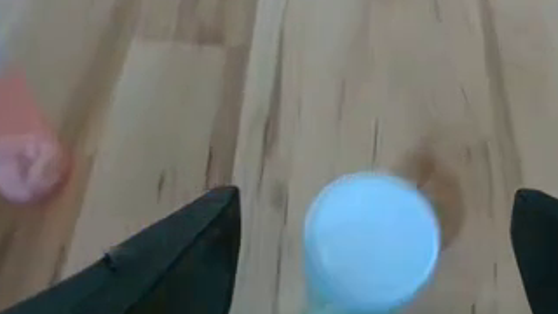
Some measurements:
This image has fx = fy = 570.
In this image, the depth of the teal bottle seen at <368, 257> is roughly 4 inches.
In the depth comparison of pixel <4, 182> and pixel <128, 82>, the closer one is pixel <4, 182>.
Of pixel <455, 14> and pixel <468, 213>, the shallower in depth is pixel <468, 213>.
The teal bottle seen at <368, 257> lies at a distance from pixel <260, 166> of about 3 inches.
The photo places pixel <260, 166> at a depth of 7 inches.
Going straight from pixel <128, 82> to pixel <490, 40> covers 5 inches.
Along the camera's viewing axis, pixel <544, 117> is 7 inches out.
